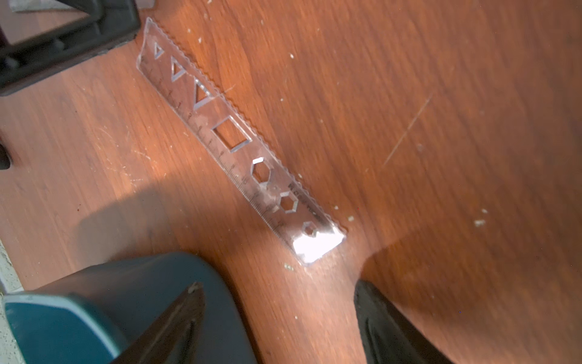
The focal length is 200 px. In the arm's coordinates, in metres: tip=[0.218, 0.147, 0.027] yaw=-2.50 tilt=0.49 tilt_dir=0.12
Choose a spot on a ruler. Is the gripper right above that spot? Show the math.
Ruler: at (298, 220)
Spot straight below the gripper: (300, 269)
Offset right in the image ≈ -0.001 m
Offset up in the image ≈ 0.027 m
Image right, in the arm's axes = (cos(yaw), sin(yaw)) = (cos(-2.50), sin(-2.50)) = (-0.801, -0.598)
Image up, in the arm's axes = (-sin(yaw), cos(yaw)) = (0.598, -0.801)
Move = offset right · image right + offset up · image up = -0.001 · (-0.801, -0.598) + 0.027 · (0.598, -0.801) = (0.017, -0.021) m
Goal = tip + move = (0.218, 0.147) + (0.017, -0.021) = (0.235, 0.126) m
Distance to move = √(0.017² + (-0.021)²) = 0.027 m
Lined up (within 0.02 m)? 0.027 ≥ 0.02, so no
